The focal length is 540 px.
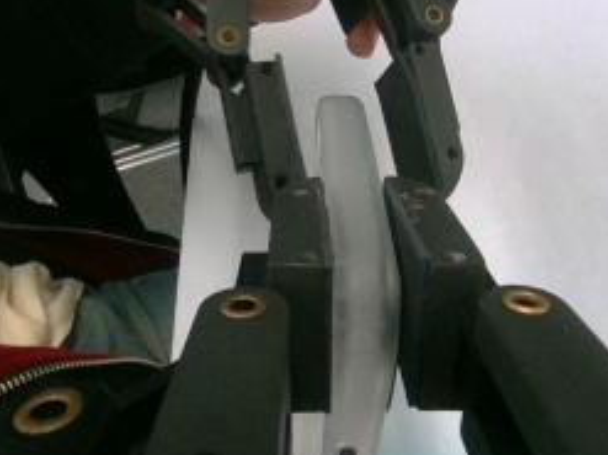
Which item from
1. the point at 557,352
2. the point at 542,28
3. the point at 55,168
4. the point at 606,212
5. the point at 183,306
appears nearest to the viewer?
the point at 557,352

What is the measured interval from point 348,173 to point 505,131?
0.21 m

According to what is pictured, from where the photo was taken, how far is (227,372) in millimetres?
62

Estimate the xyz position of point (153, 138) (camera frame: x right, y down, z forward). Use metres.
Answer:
(-0.398, -0.236, 1.436)

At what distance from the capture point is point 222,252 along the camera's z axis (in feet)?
1.02

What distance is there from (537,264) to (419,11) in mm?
152

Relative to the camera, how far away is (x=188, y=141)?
401mm

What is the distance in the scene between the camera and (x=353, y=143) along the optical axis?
0.392ft

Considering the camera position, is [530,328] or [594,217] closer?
[530,328]

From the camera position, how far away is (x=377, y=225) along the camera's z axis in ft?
0.32

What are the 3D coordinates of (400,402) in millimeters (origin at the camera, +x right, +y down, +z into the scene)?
(42, 76, 229)

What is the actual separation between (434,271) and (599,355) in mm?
23

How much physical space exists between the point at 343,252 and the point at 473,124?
236 millimetres

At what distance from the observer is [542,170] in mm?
270

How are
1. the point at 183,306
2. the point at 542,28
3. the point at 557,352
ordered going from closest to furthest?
the point at 557,352
the point at 183,306
the point at 542,28

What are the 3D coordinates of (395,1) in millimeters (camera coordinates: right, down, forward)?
(24, -60, 142)

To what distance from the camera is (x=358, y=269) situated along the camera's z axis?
0.09 metres

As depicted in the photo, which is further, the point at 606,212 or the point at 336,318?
the point at 606,212

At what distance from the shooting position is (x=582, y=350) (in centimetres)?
6.3

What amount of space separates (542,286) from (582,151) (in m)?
0.08

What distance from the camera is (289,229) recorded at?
0.290 ft

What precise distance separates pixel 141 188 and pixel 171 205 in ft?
0.43

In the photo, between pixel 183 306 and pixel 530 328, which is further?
pixel 183 306
